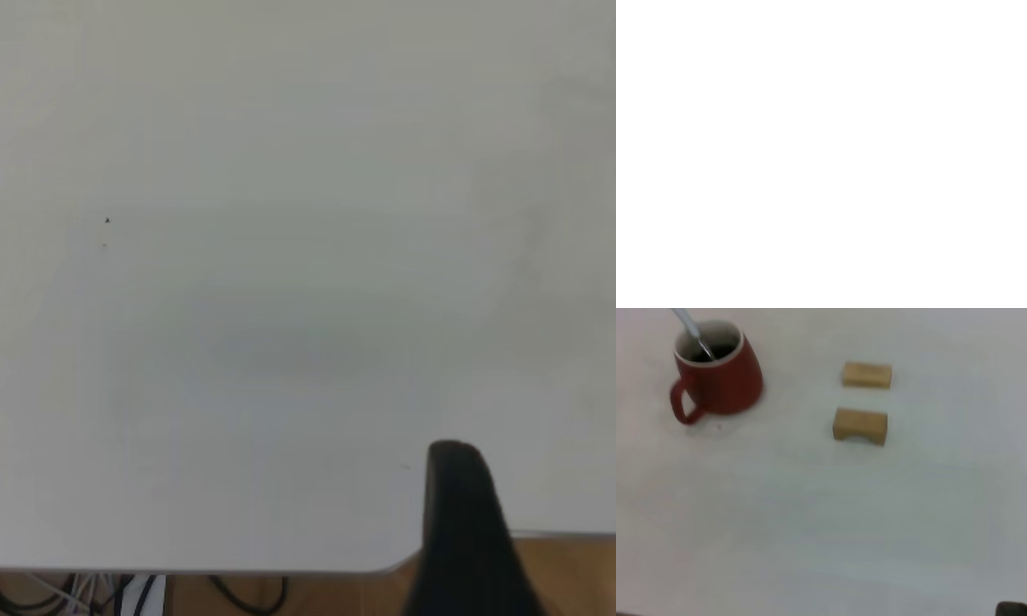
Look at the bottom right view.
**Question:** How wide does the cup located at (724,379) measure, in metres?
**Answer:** Around 0.090 metres, I'd say.

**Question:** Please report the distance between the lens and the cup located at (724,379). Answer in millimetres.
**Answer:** It's 551 millimetres away.

